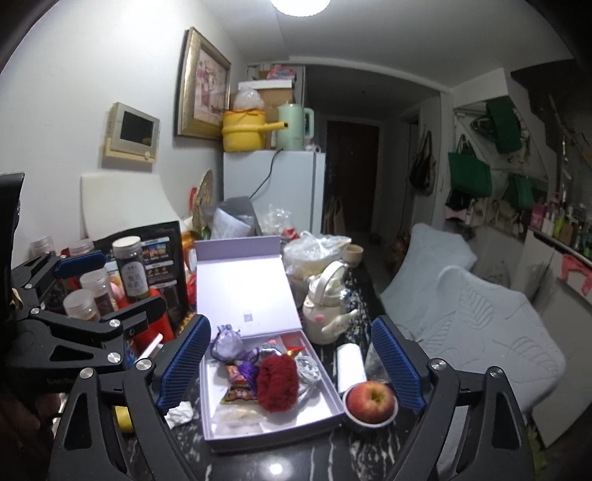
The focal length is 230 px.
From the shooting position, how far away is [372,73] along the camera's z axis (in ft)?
4.59

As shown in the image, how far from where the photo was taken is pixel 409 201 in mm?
2655

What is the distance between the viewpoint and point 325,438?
28.3cm

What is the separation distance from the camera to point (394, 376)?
9.2cm

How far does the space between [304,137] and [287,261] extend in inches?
29.99

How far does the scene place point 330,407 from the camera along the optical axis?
33.6cm

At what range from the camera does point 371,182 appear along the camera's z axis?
11.809ft

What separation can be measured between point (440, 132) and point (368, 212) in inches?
94.22

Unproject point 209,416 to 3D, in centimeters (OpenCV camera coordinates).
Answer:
(-13.5, 26.9, 28.5)

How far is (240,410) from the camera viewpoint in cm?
28.8

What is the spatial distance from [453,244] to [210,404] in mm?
921

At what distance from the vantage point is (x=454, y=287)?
463 mm

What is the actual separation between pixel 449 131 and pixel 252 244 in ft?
6.33

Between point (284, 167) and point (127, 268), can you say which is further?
point (284, 167)

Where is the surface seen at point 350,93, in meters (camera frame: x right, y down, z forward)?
(0.667, -1.818, 2.073)

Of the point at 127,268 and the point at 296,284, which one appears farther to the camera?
the point at 296,284

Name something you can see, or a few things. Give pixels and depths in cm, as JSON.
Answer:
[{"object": "small lilac drawstring pouch", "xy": [226, 342], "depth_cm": 39.0}, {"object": "black printed pouch", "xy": [163, 255], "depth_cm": 46.0}, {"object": "red apple", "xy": [370, 400], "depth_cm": 28.0}, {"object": "crumpled white tissue", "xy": [180, 413], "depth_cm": 28.6}, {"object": "white roll", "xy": [350, 361], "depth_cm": 42.4}, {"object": "glossy cream ceramic teapot", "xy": [328, 300], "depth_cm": 45.7}]

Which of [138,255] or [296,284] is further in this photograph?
[296,284]
